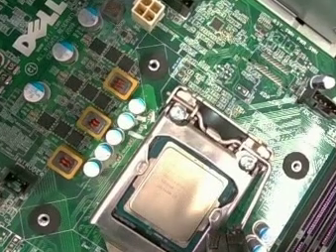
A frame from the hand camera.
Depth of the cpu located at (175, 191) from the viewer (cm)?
I'd estimate 15.9 cm.
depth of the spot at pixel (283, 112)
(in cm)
The spot at pixel (283, 112) sits about 16.8 cm away.
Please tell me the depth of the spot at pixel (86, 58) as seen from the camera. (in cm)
Somewhere near 16.2 cm.
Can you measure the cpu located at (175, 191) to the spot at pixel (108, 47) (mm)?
Best guess: 64 mm.
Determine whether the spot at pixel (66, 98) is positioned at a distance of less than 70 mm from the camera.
Nope
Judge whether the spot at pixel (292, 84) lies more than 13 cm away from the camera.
Yep
